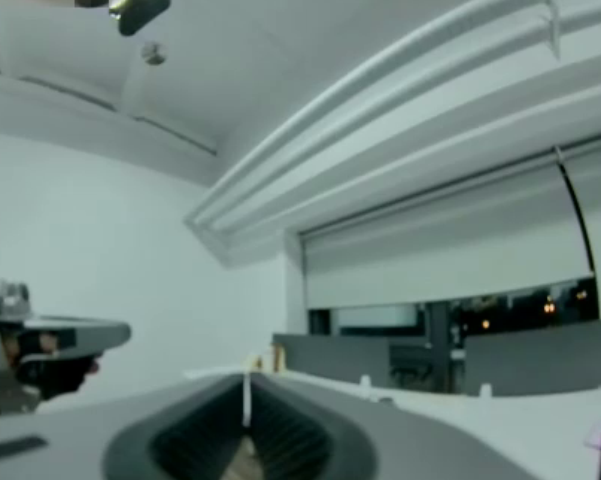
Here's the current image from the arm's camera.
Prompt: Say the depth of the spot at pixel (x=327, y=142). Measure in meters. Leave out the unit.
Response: 1.21

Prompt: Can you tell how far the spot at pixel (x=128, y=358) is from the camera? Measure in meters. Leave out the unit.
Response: 1.23

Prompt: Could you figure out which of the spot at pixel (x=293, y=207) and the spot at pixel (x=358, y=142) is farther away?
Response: spot at pixel (x=293, y=207)

